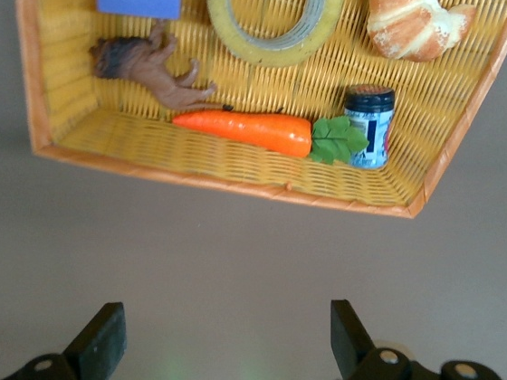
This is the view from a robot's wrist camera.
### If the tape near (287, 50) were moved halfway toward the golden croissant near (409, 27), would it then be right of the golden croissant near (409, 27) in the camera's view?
no

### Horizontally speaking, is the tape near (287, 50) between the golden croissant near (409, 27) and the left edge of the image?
yes

